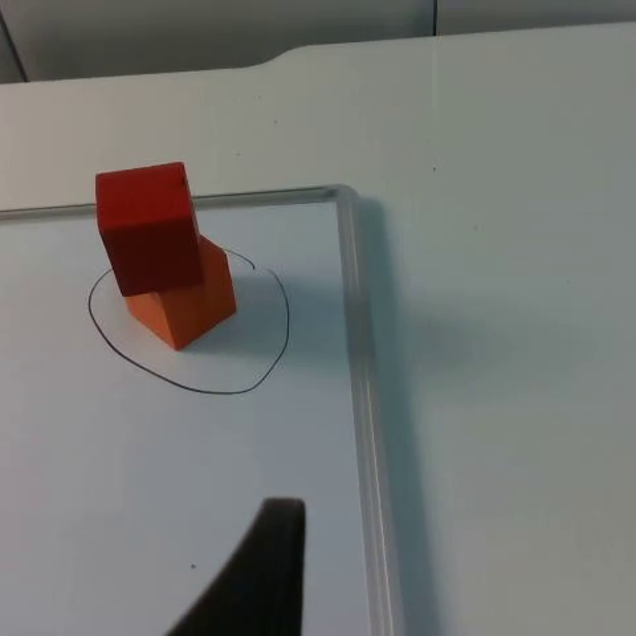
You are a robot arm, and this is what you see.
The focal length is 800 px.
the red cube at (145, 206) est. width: 0.048 meters
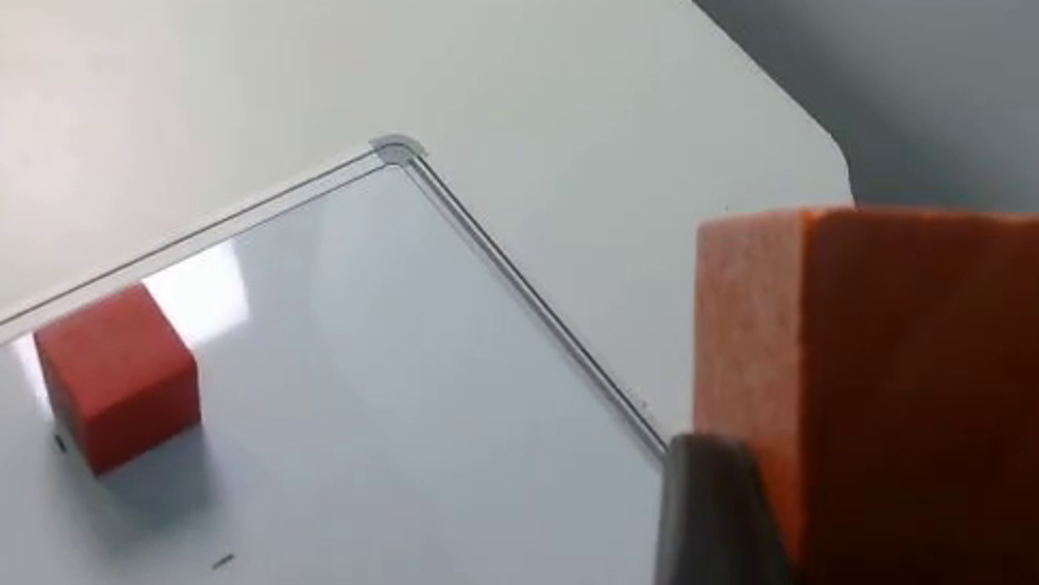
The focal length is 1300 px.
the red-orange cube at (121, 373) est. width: 0.065 meters
